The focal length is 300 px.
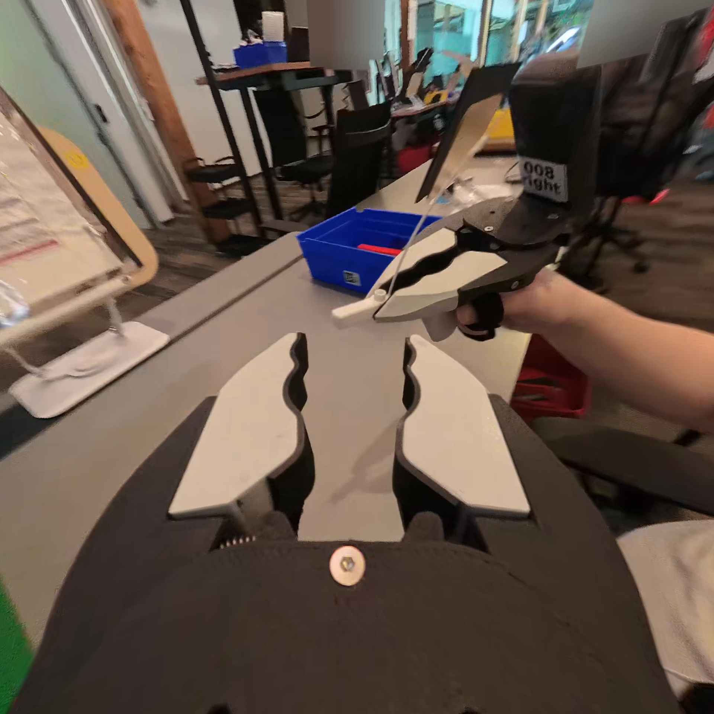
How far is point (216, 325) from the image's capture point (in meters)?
0.612

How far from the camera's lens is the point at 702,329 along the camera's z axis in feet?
4.612

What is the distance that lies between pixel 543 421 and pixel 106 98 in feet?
15.378

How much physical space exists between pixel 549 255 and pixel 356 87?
205.63 inches

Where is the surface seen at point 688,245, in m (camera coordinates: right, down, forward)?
(2.175, -0.734, 1.967)

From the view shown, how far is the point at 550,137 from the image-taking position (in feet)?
0.583

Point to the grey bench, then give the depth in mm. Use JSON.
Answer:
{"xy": [162, 409], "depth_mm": 453}

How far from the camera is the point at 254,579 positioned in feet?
0.156

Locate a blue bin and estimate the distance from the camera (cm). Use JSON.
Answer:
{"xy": [332, 255], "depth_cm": 62.1}

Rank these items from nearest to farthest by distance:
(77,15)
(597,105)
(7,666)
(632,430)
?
(597,105), (7,666), (632,430), (77,15)

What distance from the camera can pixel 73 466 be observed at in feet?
1.298

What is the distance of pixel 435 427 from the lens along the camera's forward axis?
81 mm

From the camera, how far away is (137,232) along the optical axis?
512 mm

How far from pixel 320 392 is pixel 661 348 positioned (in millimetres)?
378

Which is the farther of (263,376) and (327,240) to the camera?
(327,240)

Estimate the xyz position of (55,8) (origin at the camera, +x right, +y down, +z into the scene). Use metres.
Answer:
(-2.620, -3.034, 2.607)

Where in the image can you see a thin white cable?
(403,253)

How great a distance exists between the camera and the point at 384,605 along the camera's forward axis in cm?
4.5

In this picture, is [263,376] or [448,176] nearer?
[263,376]

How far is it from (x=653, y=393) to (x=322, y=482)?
0.347 metres
